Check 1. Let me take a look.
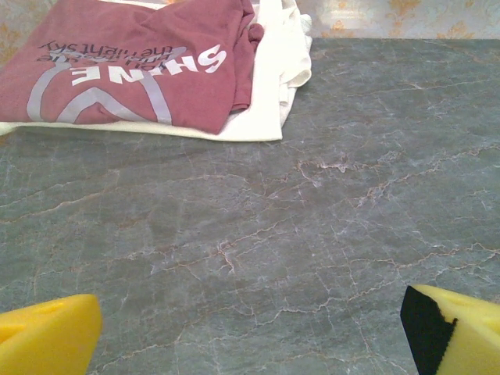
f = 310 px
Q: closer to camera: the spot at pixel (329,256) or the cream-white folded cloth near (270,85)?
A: the spot at pixel (329,256)
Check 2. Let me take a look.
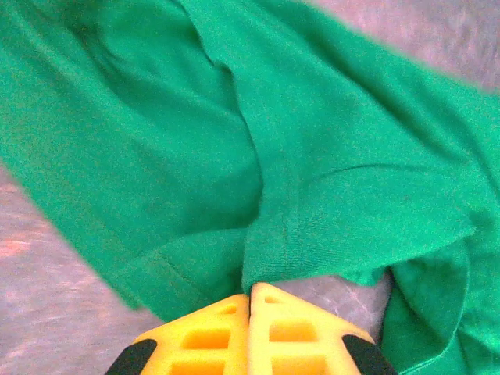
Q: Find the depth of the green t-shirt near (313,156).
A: 16cm
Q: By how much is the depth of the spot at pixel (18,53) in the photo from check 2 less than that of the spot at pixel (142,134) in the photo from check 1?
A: 9cm
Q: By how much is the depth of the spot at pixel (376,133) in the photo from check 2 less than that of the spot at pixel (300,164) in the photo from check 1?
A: 8cm
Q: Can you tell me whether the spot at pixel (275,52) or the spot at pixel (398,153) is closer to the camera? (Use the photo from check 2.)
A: the spot at pixel (398,153)
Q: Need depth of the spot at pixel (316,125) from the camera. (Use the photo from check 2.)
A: 17cm
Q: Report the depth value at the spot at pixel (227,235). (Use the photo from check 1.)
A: 20cm
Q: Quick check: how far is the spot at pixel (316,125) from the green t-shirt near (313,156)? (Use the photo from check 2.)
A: 2cm
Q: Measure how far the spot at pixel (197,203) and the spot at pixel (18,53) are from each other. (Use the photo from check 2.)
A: 14cm
